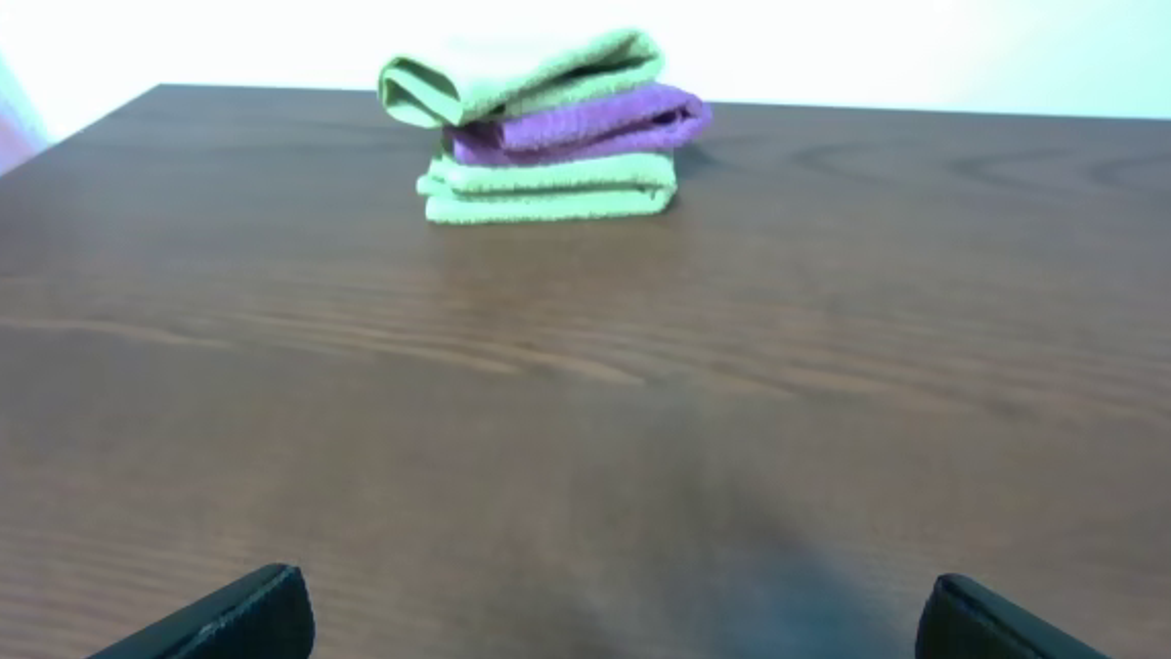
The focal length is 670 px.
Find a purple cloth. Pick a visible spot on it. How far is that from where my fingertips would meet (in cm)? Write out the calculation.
Where the fingertips would meet: pixel (602, 604), depth ≈ 9.5 cm
Purple cloth: pixel (647, 119), depth ≈ 41.3 cm
Ahead = object depth - fingertip depth = 41.3 - 9.5 = 31.8 cm
Right of the fingertips ≈ 2.5 cm
Down from the fingertips ≈ -18.9 cm
Straight-line distance = sqrt(ahead^2 + right^2 + down^2) = sqrt(31.8^2 + 2.5^2 + (-18.9)^2) = 37.1 cm
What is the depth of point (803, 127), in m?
0.524
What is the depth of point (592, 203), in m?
0.429
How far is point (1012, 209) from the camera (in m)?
0.427
